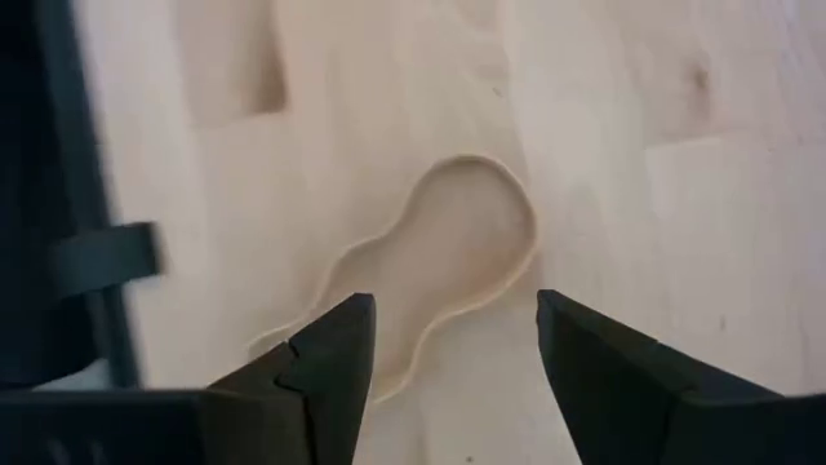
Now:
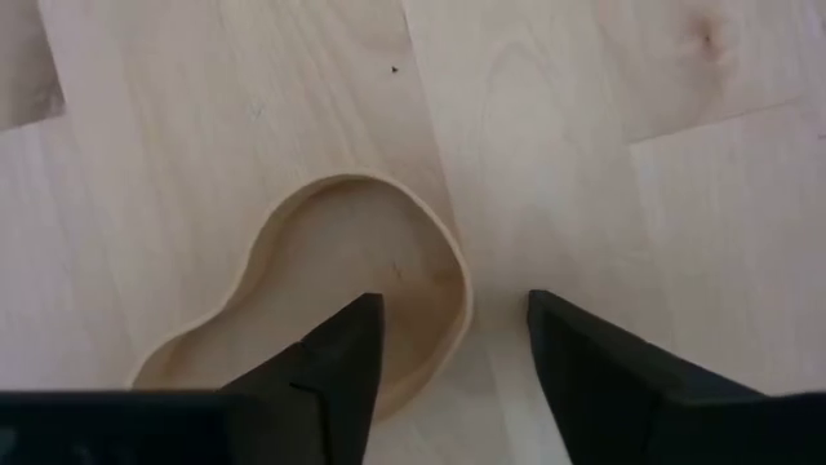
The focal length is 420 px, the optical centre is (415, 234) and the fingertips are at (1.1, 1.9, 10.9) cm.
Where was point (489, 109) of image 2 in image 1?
[556, 120]
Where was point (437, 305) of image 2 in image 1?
[513, 239]
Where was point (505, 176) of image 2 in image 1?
[564, 164]
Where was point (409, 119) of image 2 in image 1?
[504, 125]
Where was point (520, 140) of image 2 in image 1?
[575, 141]
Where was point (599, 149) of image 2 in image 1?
[625, 151]
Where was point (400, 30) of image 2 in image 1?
[501, 63]
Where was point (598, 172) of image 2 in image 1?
[623, 166]
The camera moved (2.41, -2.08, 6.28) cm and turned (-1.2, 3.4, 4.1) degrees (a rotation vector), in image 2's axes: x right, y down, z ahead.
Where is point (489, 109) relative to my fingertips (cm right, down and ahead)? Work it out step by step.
Match in image 1: (556, 120)
Lens distortion: small
Corrected for the turn = (556, 120) rotated by (1.2, -3.4, -4.1) degrees = (521, 104)
Shift in x = 521 − 489 = 32 px
Pixels from centre = 521 − 415 = 106 px
Depth = (focal length × move right − pixels from centre × move ahead) / shift = (420 × 2.41 − 106 × 6.28) / 32 = (1012.2 − 665.68) / 32 = 346.52 / 32 = 10.8 cm
Right of the camera = (x − centre x) × depth / focal length = (489 − 415) × 10.8 / 420 = 1.9 cm
Down from the camera = (y − centre y) × depth / focal length = (109 − 234) × 10.8 / 420 = -3.2 cm
Offset = (right, down, depth) − fingertips = (1.9, -3.2, 10.8) − (1.1, 1.9, 10.9) = (0.8, -5.1, -0.1) cm
Between the fingers? no
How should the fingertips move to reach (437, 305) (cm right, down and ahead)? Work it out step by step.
Match in image 1: (513, 239)
Lens distortion: small
Corrected for the turn = (513, 239) rotated by (1.2, -3.4, -4.1) degrees = (487, 224)
Shift in y = 224 − 305 = -81 px
Pixels from centre = 224 − 234 = -10 px
Depth = (focal length × move down − pixels from centre × move ahead) / shift = (420 × (-2.08) − (-10) × 6.28) / (-81) = (-873.6 − (-62.8)) / (-81) = -810.8 / (-81) = 10.0 cm
Right of the camera = (x − centre x) × depth / focal length = (437 − 415) × 10.0 / 420 = 0.5 cm
Down from the camera = (y − centre y) × depth / focal length = (305 − 234) × 10.0 / 420 = 1.7 cm
Offset = (right, down, depth) − fingertips = (0.5, 1.7, 10.0) − (1.1, 1.9, 10.9) = (-0.6, -0.2, -0.9) cm
Between the fingers? yes
